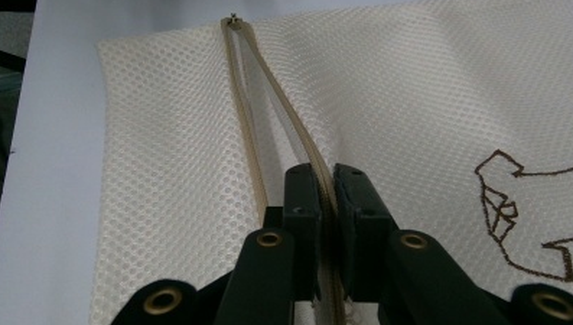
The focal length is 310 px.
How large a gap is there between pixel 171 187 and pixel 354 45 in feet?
0.458

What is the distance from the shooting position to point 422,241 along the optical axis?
0.219 ft

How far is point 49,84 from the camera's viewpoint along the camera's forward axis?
0.206 m

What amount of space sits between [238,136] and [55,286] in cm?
10.6

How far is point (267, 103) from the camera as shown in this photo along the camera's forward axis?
0.559ft

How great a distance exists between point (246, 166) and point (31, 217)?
0.374 feet

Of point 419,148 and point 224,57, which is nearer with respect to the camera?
point 419,148

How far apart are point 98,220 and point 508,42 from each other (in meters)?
0.256

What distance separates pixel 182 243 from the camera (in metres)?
0.140

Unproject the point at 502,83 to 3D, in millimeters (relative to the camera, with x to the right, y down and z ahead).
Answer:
(124, -45, 177)

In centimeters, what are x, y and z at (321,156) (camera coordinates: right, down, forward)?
(1.3, -0.2, 11.4)

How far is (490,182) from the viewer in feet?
0.484

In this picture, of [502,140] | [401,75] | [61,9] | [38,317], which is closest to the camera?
[38,317]

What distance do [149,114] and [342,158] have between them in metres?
0.112

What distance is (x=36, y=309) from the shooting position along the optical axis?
0.445 feet

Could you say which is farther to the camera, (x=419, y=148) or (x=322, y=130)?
(x=419, y=148)

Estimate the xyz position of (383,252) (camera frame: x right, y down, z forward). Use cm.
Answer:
(2.2, 2.1, 7.2)

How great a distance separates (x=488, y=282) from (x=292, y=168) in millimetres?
96

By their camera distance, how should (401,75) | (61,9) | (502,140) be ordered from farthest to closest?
(61,9), (401,75), (502,140)

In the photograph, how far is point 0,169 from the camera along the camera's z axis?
0.280 metres

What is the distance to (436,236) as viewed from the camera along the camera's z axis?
13.4 centimetres

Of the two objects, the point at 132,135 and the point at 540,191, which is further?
the point at 132,135

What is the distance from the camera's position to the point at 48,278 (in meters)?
0.142
